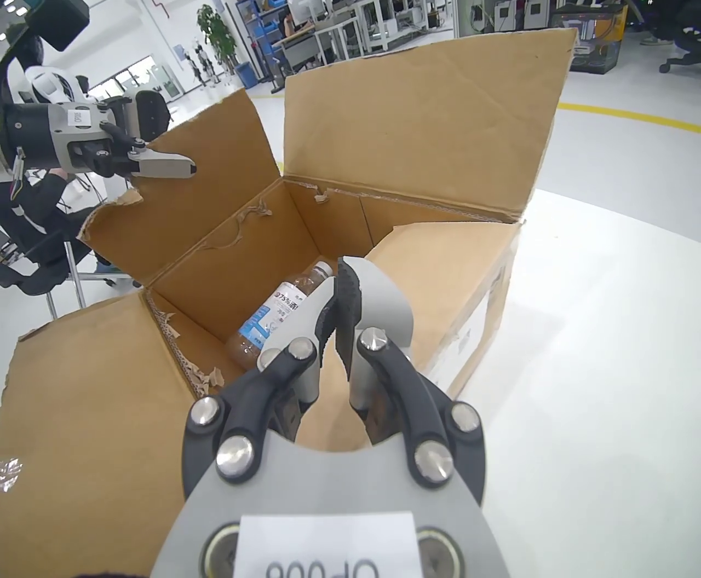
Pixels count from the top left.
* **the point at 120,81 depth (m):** 4.57
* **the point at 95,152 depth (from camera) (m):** 0.22
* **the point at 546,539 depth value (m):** 0.18
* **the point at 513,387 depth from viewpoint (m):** 0.26
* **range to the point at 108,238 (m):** 0.26
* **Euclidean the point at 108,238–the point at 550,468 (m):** 0.46
